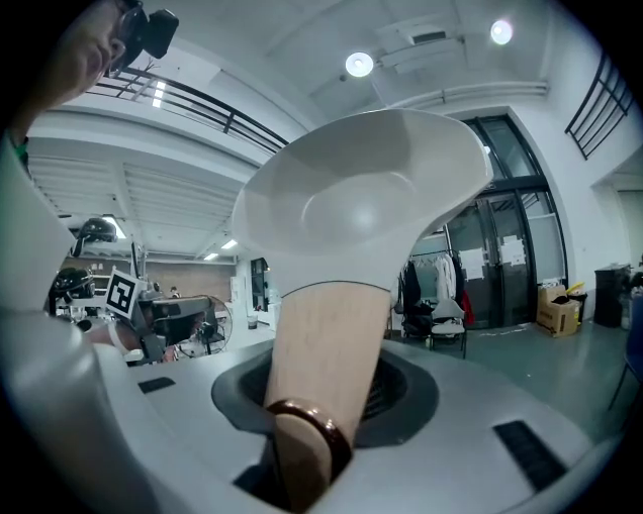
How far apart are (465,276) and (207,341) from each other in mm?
4460

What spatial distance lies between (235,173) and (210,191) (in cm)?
91.8

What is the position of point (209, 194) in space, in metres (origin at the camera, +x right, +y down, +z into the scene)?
(-1.832, -1.038, 2.119)

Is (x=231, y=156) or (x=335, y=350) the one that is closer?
(x=335, y=350)

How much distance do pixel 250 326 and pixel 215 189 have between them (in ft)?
15.073

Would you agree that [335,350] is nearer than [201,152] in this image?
Yes

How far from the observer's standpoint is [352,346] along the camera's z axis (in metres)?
0.075

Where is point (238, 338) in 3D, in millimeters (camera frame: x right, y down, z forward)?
(-2527, 2447, 3964)

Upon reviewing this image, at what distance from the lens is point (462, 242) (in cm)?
244.5

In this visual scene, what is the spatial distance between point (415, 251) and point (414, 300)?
3.433 ft

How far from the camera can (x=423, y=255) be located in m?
2.679

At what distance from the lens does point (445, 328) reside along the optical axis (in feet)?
5.669

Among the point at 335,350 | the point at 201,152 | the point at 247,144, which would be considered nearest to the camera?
the point at 335,350

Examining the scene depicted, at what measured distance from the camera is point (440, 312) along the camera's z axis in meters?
1.963

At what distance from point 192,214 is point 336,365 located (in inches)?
148.02

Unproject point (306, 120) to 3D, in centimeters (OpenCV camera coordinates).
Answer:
(-38.7, -347.5, 317.6)

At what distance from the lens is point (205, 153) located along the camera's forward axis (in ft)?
4.119

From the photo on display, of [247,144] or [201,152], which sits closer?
[201,152]

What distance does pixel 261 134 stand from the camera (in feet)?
6.934

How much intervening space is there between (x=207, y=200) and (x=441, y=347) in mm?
4716

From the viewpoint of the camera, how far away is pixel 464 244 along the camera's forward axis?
2.422 meters

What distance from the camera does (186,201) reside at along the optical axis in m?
2.119

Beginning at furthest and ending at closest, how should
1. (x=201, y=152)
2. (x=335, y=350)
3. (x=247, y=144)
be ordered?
(x=247, y=144), (x=201, y=152), (x=335, y=350)
